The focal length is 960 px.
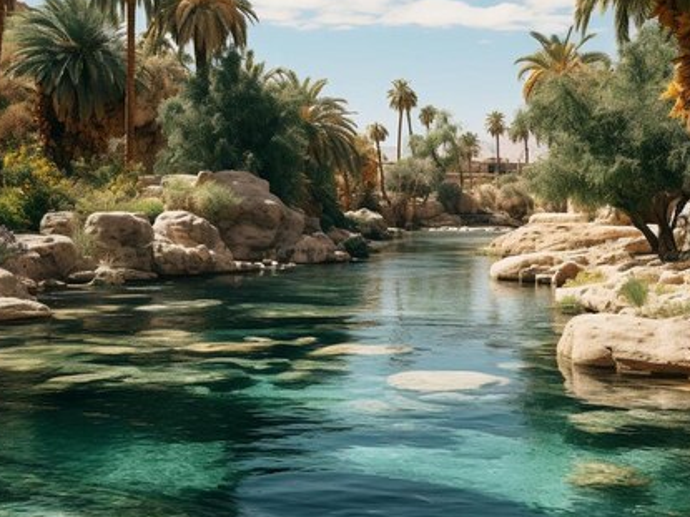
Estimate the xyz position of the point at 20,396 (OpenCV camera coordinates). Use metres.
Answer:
(-4.09, 1.74, 12.11)

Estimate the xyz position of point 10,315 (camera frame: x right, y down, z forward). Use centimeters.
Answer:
(-664, 113, 1900)

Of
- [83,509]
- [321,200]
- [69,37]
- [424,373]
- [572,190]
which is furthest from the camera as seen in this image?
[321,200]

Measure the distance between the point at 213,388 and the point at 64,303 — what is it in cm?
1078

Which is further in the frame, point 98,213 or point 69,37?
point 69,37

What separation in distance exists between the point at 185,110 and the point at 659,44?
23.3 meters

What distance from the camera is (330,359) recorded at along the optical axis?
616 inches

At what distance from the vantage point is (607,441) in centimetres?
1039

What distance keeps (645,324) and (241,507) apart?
8655mm

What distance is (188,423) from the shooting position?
11023 millimetres

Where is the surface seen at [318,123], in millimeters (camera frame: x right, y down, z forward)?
(-1495, -7555, 53877)

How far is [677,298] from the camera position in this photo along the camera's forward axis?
60.4 feet

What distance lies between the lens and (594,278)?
27.4 meters

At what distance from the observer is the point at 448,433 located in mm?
10697

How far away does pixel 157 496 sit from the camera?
8.33m

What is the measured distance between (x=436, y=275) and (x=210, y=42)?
662 inches

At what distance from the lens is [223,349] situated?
1644 cm

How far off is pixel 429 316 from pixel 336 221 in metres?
29.5

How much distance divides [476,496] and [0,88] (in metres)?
43.0

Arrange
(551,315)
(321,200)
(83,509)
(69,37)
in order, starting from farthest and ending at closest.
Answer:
(321,200) > (69,37) > (551,315) > (83,509)

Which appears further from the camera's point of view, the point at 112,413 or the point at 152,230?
the point at 152,230

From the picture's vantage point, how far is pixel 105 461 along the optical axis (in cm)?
934
